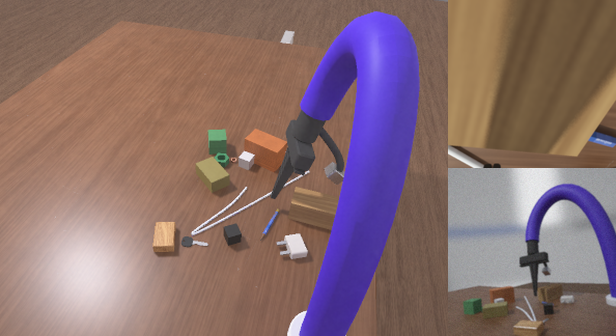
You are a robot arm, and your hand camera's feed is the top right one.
How far into the scene is the spot at pixel (517,126), counting from the camera in centimetres? Digits only.
6.9

The spot at pixel (605,105) is how far from the camera in centimetres? Digits only.
7.0

I'm trying to figure out if the spot at pixel (523,68) or the spot at pixel (459,151) is closer to the camera. Which?
spot at pixel (523,68)

Please compute the straight-line distance between the spot at pixel (523,68) and the spot at pixel (603,166). (in centimetres) Digits only.
14.9

Range to the spot at pixel (603,166) in centimetres? Digits only.
17.9

Is the spot at pixel (524,167) nearer than 36 centimeters to the camera or not? Write 1 for yes and 0 for no.
1

